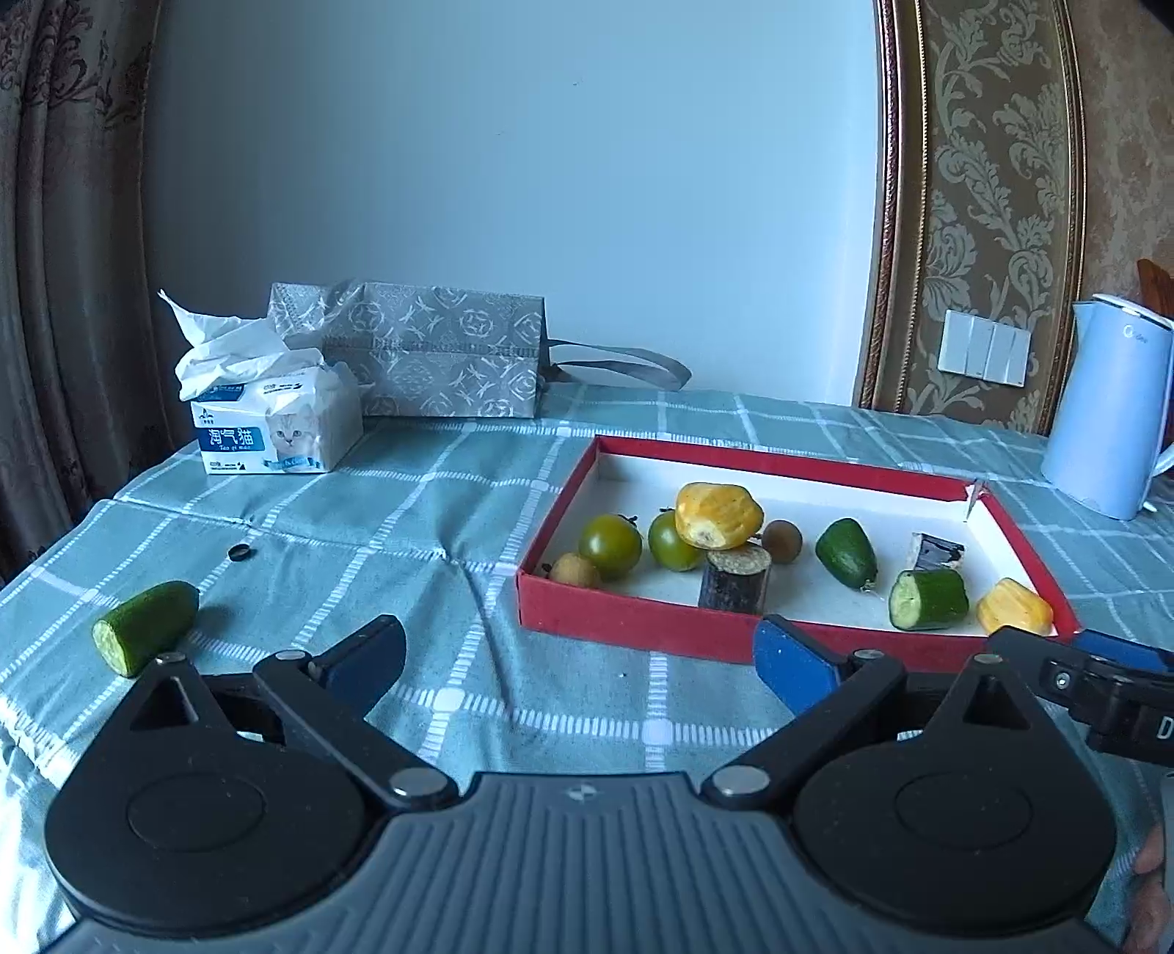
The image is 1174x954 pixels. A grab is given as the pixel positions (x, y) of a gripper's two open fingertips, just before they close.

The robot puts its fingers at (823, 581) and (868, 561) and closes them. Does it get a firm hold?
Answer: Yes

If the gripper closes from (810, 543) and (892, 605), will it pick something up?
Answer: No

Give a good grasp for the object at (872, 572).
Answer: [[812, 591], [880, 556]]

